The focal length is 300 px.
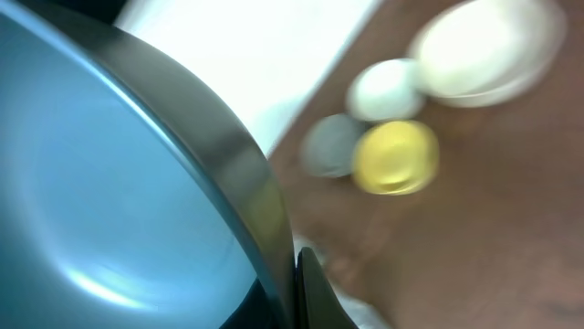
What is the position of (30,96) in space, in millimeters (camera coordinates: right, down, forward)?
(-94, -24, 107)

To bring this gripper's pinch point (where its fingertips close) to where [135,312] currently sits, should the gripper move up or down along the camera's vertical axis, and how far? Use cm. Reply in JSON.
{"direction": "down", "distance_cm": 3.5}

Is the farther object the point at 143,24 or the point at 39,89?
the point at 143,24

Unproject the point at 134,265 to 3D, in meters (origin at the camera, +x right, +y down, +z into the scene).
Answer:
(-0.072, 0.047, 0.136)

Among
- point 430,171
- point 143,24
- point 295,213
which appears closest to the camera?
point 430,171

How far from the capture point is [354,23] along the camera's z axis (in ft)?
2.197

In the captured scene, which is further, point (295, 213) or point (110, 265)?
point (295, 213)

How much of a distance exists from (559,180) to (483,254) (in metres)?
0.119

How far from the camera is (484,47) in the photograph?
440 mm

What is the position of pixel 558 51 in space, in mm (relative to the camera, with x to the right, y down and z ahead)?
(348, -144, 379)

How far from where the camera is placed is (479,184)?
0.386 metres

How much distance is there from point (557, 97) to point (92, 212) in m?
0.490

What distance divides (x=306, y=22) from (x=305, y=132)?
232 millimetres

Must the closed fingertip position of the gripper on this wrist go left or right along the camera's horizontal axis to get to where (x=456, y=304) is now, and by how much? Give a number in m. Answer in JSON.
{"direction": "right", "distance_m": 0.204}

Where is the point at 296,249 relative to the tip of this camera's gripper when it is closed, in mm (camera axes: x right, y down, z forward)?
(13, 123, 450)

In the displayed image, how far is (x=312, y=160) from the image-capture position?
593mm

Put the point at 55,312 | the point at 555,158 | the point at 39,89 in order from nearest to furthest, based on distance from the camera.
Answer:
the point at 39,89 → the point at 55,312 → the point at 555,158

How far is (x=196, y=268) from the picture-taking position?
131mm

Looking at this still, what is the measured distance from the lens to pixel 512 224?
34.9 centimetres

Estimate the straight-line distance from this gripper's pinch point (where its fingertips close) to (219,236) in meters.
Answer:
0.041

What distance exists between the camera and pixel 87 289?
0.139m

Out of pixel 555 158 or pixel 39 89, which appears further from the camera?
pixel 555 158

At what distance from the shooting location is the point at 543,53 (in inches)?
15.31

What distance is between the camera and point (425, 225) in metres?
0.412

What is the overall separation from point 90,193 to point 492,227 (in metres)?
0.414

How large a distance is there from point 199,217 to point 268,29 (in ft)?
1.803

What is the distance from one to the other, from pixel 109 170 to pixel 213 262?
0.188 ft
